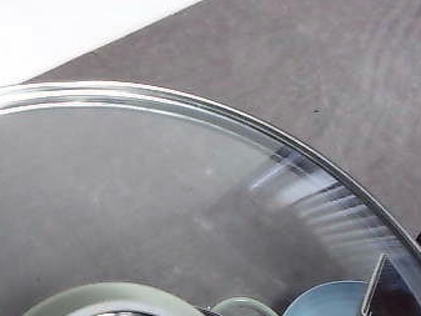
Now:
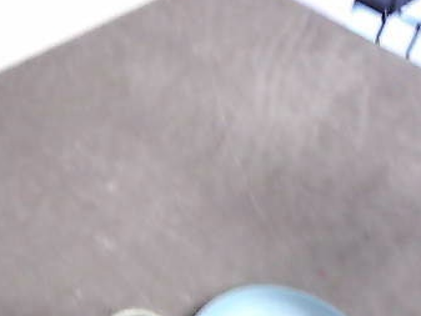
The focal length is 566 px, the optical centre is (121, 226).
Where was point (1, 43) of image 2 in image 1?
[109, 20]
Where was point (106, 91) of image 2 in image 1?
[208, 71]
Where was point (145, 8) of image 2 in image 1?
out of view
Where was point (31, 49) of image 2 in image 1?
[136, 26]
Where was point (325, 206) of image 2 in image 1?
out of view
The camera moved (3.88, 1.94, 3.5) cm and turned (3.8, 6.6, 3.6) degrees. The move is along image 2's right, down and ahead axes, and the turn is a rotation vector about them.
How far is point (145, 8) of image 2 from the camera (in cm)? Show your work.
In image 1: out of view, so can't triangulate
Depth by eye ≈ 97.8 cm
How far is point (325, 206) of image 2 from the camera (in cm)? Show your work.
In image 1: out of view, so can't triangulate
Depth by eye ≈ 70.8 cm
